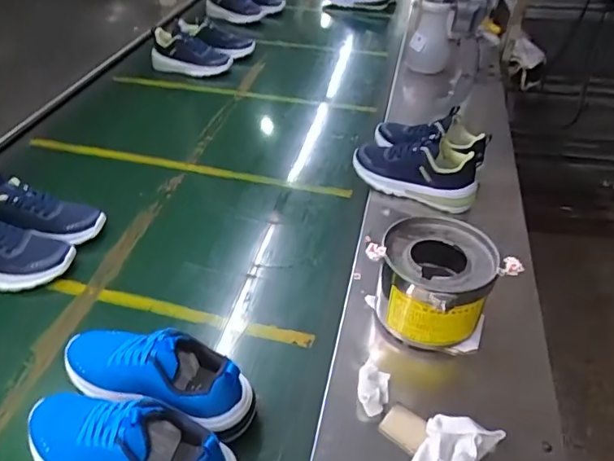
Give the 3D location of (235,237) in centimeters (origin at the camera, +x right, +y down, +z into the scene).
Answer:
(-12.1, 1.2, 82.1)

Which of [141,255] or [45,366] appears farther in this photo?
[141,255]

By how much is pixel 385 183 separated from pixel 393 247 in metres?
0.24

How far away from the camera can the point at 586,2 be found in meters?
1.34

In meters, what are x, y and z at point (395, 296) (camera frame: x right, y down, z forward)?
(0.107, 0.079, 0.598)

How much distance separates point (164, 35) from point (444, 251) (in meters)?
0.95

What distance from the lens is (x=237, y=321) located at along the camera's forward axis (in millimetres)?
696

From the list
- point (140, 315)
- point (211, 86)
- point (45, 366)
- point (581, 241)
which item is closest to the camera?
point (45, 366)

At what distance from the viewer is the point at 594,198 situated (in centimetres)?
178.2

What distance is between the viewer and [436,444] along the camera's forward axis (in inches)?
20.38

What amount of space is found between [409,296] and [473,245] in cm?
12.0

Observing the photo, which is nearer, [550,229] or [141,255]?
[141,255]

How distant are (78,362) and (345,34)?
144.8 centimetres

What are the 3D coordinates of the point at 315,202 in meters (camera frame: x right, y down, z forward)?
(0.016, -0.052, 0.913)

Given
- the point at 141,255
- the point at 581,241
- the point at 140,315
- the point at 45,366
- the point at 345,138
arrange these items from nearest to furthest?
the point at 45,366 < the point at 140,315 < the point at 141,255 < the point at 345,138 < the point at 581,241

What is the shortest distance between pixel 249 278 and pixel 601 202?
1.56m

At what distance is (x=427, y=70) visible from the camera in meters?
1.31

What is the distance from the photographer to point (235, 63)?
133.0 cm

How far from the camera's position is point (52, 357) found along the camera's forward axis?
64.1 cm

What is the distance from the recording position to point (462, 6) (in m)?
1.20

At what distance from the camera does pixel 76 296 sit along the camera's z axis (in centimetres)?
71.5

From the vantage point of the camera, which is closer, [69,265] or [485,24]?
[69,265]

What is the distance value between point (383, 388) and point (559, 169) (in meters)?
1.38
